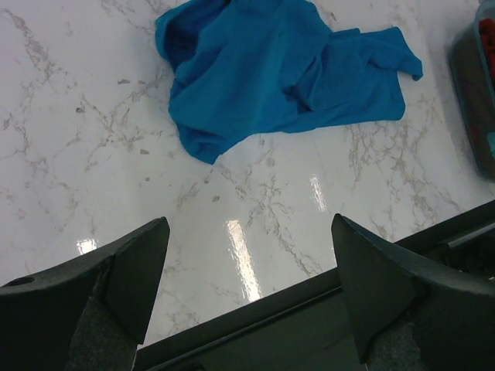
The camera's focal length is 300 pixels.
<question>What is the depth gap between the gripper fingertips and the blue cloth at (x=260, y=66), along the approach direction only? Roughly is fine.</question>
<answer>25 cm in the pointing direction.</answer>
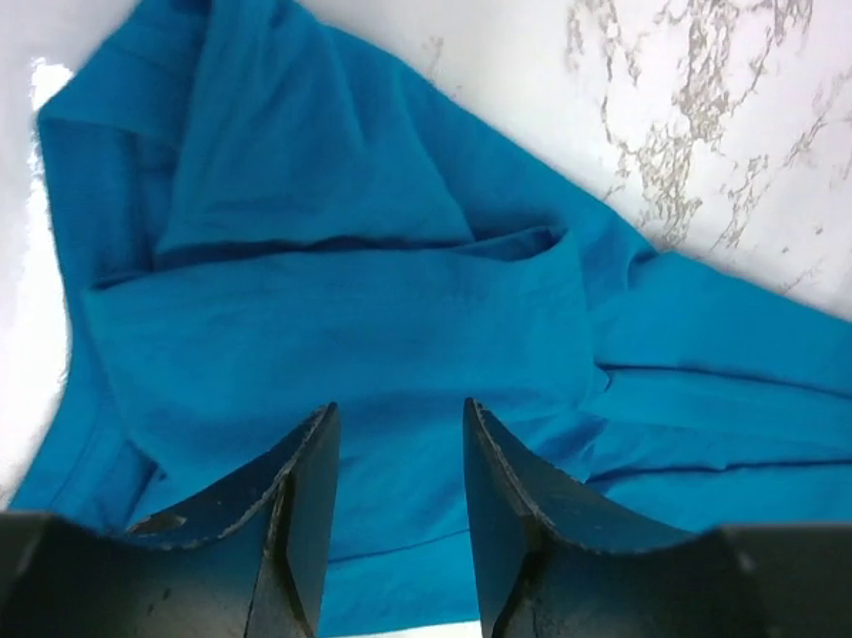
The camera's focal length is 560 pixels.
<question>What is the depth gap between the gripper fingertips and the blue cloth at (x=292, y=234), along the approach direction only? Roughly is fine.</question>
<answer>5 cm in the pointing direction.</answer>
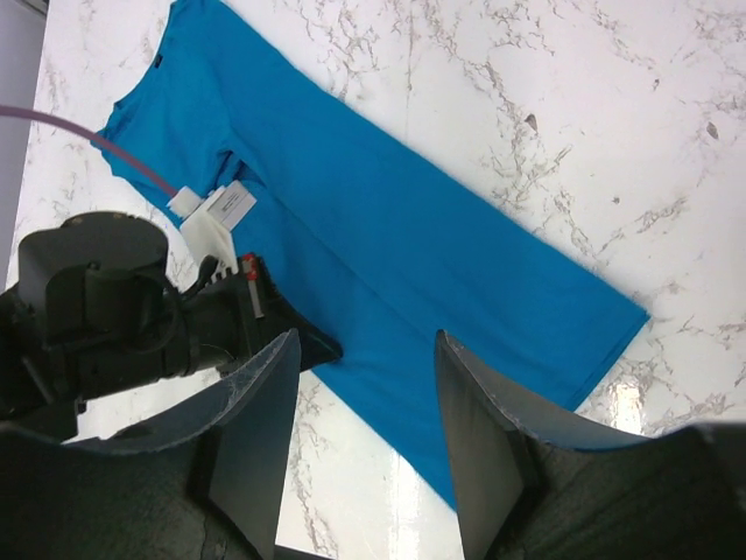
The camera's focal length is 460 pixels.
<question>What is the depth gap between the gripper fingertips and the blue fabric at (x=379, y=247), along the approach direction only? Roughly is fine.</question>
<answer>21 cm in the pointing direction.</answer>
